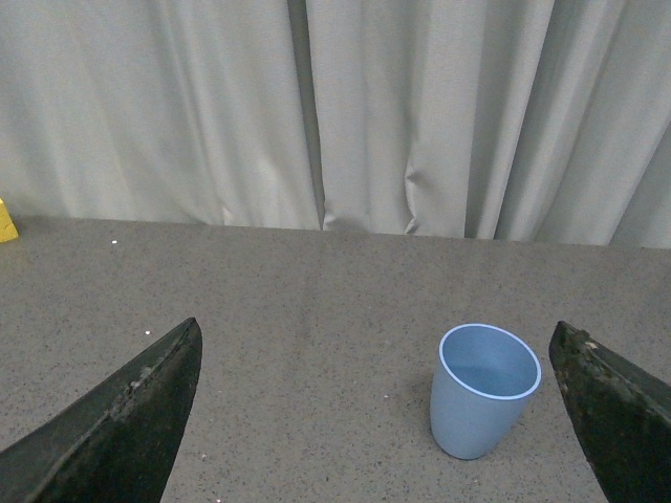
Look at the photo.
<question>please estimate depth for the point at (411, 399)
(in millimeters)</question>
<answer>419mm</answer>
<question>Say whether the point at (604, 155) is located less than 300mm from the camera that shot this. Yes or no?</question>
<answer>no</answer>
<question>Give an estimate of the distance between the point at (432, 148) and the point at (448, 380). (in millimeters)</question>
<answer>380mm</answer>
